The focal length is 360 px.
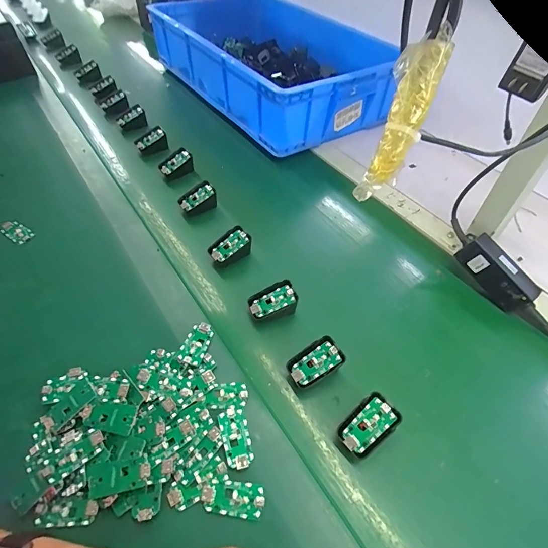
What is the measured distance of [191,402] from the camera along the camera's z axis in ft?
1.41

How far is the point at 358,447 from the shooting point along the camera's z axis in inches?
15.53

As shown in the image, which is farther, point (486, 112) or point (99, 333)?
point (486, 112)

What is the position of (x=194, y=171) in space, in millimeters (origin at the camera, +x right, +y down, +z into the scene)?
(-166, -214, 746)

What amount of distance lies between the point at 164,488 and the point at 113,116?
841 mm

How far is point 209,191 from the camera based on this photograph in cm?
65.8

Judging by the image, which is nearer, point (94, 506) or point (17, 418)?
point (94, 506)

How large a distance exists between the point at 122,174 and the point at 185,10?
0.68 metres

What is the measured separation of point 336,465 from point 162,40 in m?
1.09

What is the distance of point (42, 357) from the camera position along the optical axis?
616mm

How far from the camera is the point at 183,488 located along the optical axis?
14.89 inches

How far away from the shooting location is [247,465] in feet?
1.26

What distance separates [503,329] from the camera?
1.713 ft

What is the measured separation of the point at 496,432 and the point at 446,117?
0.72m

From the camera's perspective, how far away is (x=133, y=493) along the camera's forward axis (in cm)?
37.2

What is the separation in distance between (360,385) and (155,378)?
266 mm

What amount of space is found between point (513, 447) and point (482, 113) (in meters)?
0.75

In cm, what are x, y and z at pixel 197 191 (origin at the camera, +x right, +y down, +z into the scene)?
(-14.1, -15.3, 65.7)

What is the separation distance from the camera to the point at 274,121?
2.409 ft

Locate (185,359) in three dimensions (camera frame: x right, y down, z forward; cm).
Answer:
(-11.4, 11.0, 45.6)

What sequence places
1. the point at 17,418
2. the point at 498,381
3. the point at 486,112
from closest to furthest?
the point at 17,418 → the point at 498,381 → the point at 486,112

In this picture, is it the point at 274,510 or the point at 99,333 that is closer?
the point at 274,510

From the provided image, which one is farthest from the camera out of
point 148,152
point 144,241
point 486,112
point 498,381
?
point 486,112
